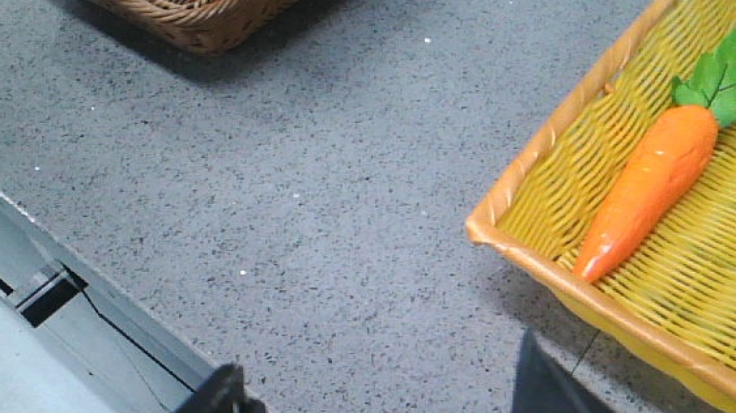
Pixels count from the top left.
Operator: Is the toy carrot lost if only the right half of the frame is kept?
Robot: No.
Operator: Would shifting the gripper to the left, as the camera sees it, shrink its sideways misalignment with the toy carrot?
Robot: No.
